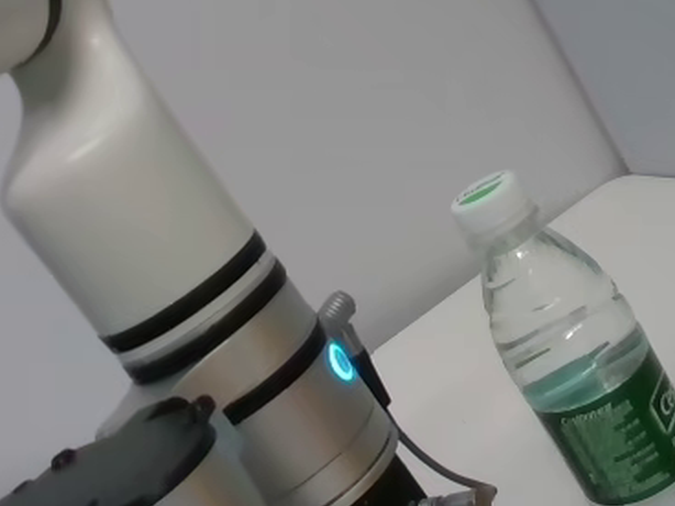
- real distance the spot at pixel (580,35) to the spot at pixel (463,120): 11.4 centimeters
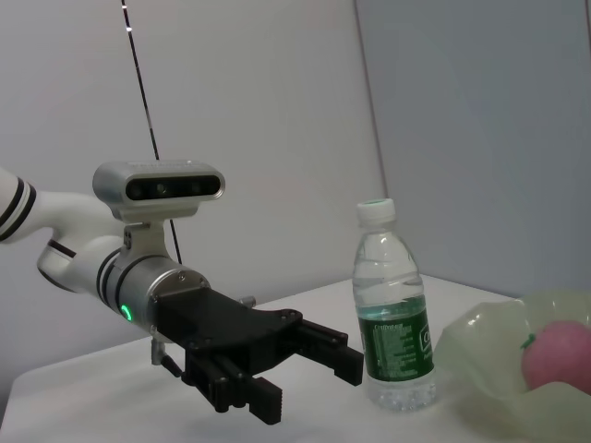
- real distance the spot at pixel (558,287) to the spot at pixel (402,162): 31.5 centimeters
